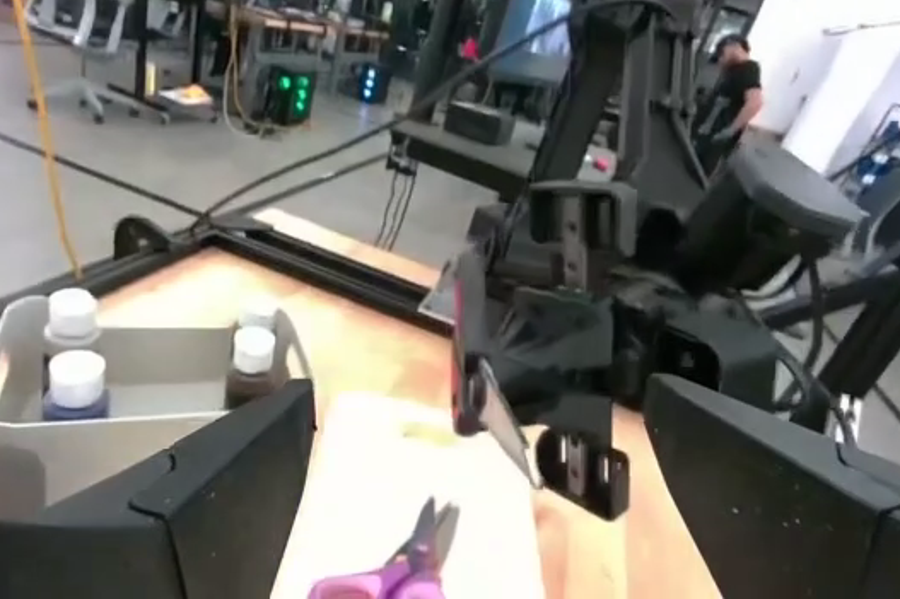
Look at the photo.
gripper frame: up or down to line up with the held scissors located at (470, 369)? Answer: down
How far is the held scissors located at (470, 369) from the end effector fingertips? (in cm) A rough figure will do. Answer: 15
